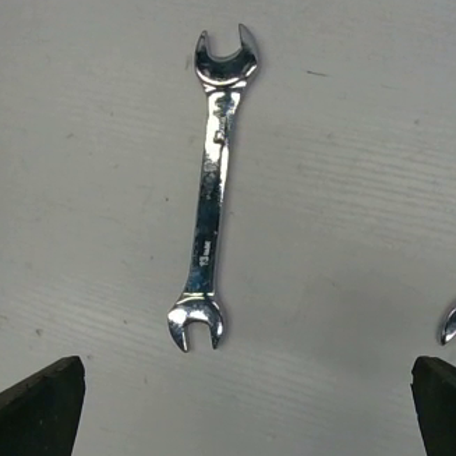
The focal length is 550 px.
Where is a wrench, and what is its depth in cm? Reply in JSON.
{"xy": [225, 77], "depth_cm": 26.2}
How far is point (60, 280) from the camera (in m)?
0.29
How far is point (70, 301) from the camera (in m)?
0.29
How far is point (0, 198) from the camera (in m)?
0.29
